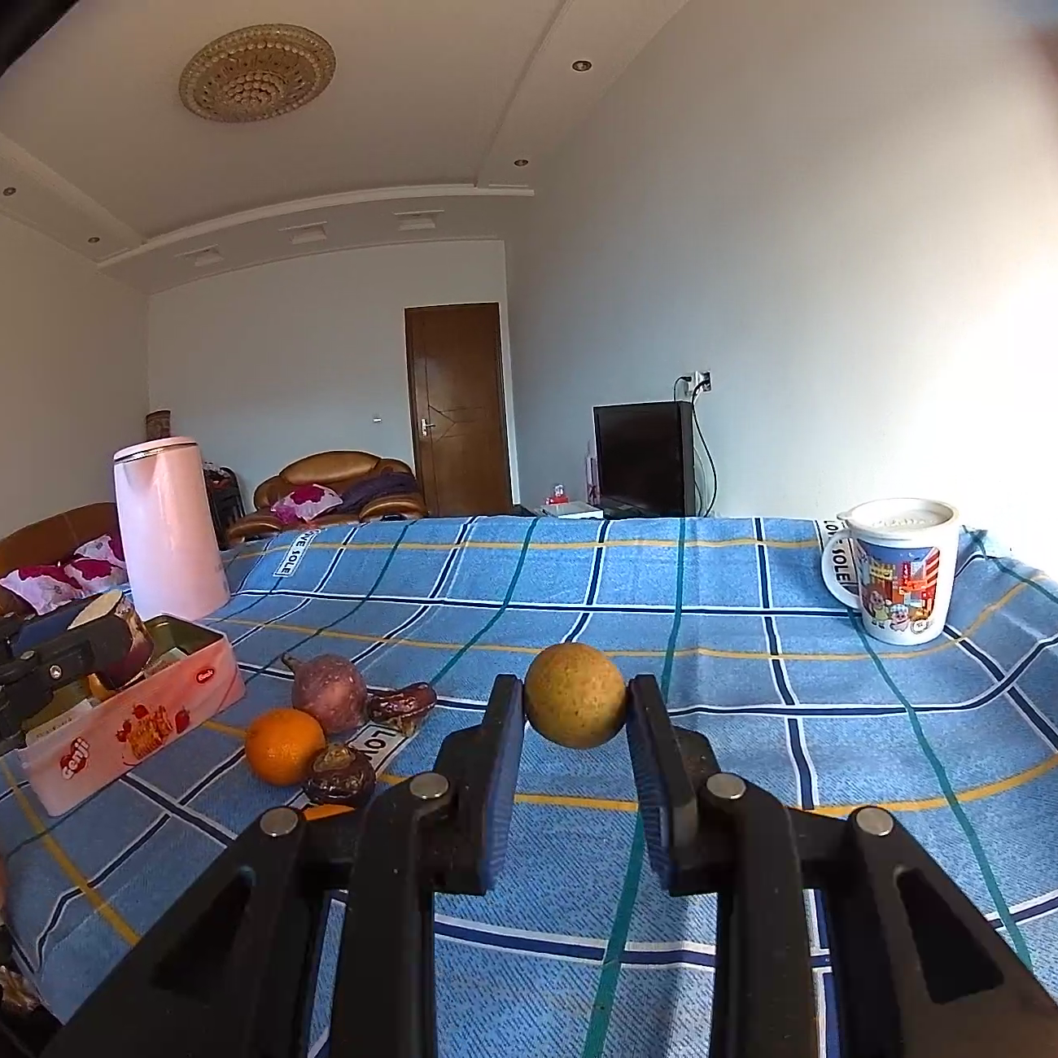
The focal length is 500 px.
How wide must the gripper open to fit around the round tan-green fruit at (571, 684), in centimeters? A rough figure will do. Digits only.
2
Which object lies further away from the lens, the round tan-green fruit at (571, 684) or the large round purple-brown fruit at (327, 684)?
large round purple-brown fruit
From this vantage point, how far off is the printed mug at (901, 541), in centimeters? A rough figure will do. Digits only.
29
